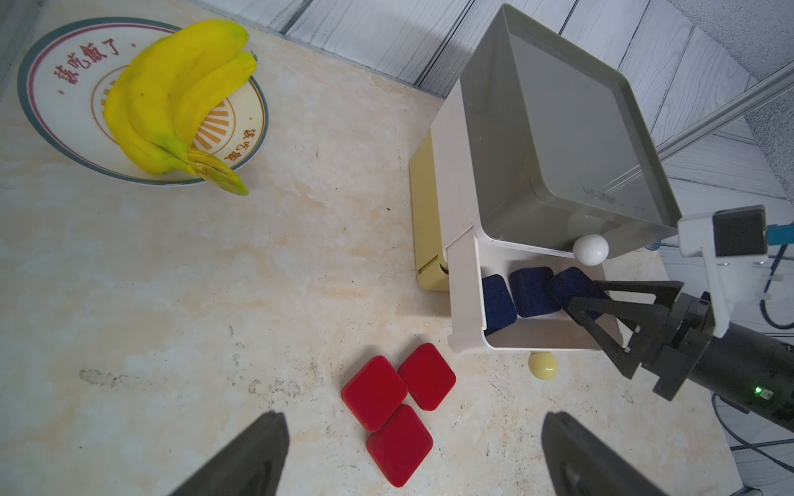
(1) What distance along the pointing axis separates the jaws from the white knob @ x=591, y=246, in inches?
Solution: I'd say 6.6 in.
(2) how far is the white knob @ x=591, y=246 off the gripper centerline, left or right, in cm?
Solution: Around 16.8 cm right.
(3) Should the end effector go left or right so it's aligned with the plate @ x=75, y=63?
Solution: Left, that's it.
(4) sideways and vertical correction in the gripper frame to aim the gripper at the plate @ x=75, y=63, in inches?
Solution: Move the gripper 13.0 in left and 5.1 in up.
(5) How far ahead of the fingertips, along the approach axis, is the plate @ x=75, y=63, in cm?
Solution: 27.1 cm from the fingertips.
